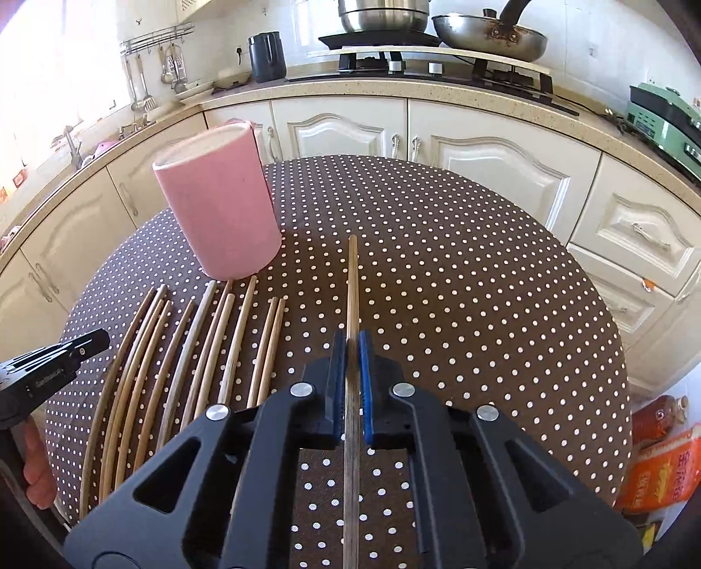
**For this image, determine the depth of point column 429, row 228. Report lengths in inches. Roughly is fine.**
9 in

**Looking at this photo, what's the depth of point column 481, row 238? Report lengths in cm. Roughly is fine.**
23 cm

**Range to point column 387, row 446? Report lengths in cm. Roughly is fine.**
7 cm

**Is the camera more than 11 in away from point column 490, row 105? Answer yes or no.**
yes

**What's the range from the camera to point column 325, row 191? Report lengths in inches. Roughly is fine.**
12 in

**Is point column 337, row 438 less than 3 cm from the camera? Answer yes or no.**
no

